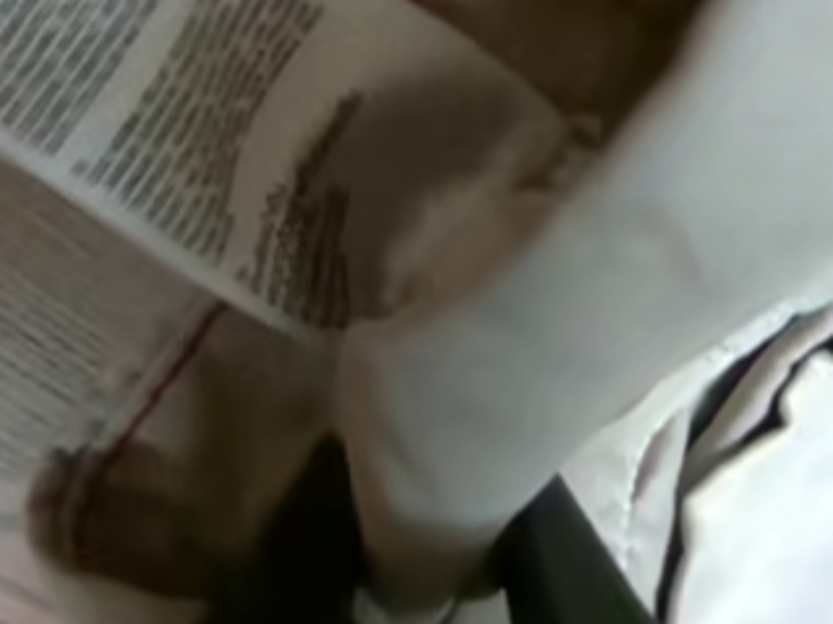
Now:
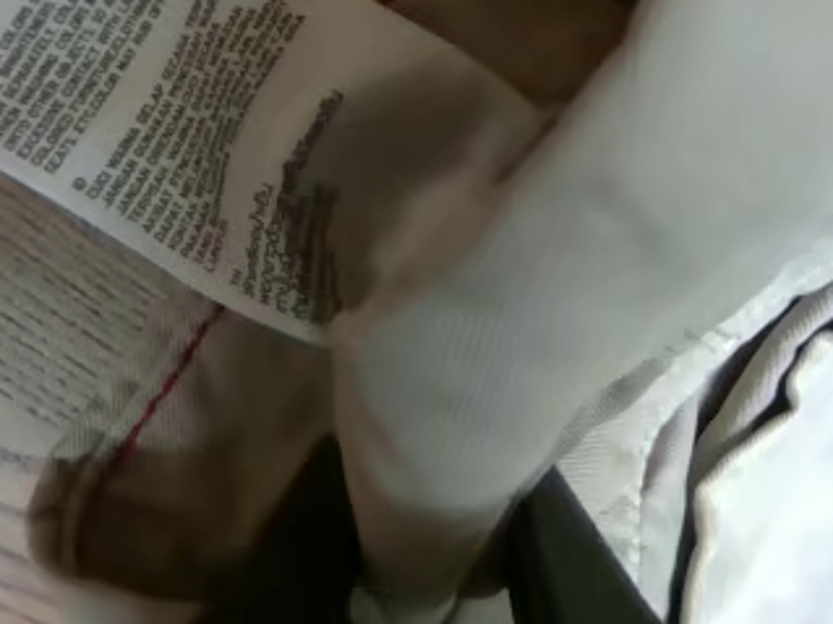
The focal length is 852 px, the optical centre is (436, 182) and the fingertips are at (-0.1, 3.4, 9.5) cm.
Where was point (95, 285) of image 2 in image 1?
[52, 337]
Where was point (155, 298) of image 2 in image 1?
[109, 344]
